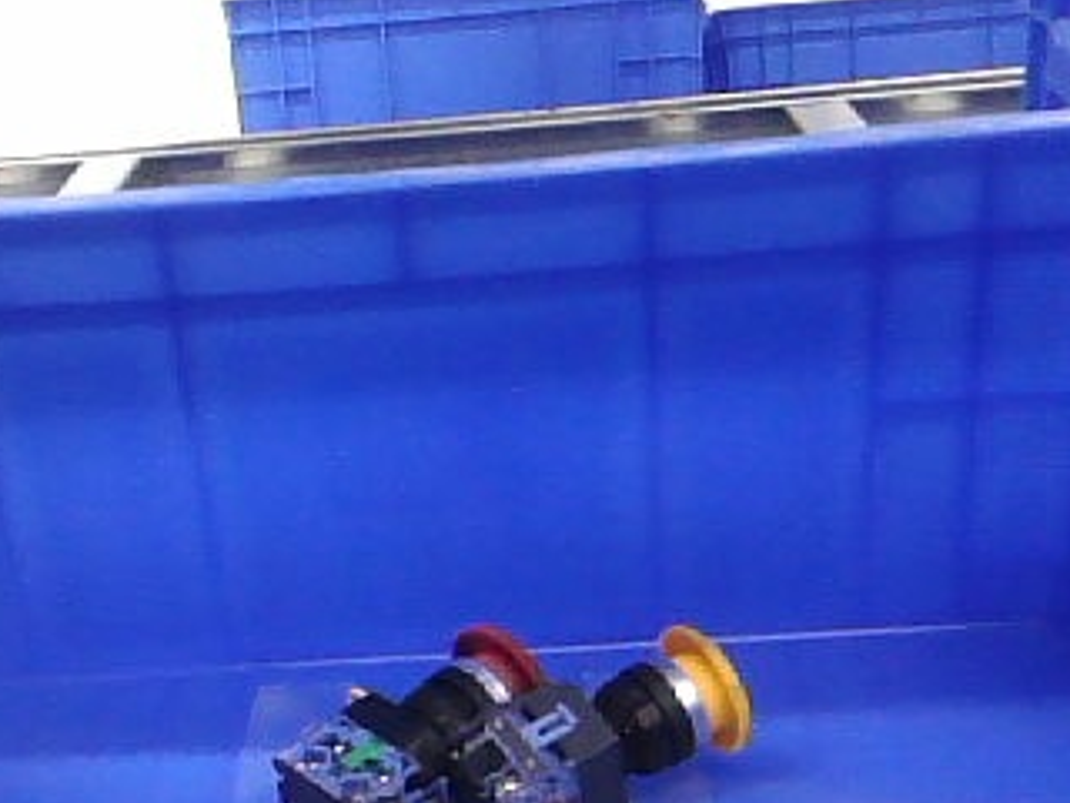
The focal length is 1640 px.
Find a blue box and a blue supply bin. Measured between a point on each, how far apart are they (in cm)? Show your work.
Blue box: pixel (944, 31), depth ≈ 179.0 cm
Blue supply bin: pixel (586, 35), depth ≈ 148.0 cm
Offset across the image ≈ 43.1 cm
Depth offset = 179.0 − 148.0 = 31.0 cm
Straight-line distance = √(offset across the image² + depth offset²) = √(43.1² + 31.0²) = 53.1 cm
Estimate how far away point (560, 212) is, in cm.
46.7
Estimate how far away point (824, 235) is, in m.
0.47
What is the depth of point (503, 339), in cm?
48.4
